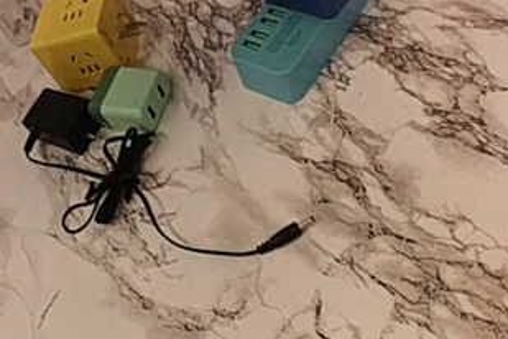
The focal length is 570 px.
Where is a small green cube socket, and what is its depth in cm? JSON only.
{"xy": [132, 99], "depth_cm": 37.9}
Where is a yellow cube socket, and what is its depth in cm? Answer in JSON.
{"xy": [84, 37], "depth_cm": 38.9}
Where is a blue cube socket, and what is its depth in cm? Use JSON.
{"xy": [285, 50], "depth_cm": 35.3}
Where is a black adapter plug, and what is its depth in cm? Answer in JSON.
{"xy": [58, 119], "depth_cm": 39.6}
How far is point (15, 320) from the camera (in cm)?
34.2
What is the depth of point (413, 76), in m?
0.343
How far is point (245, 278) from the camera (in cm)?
30.7
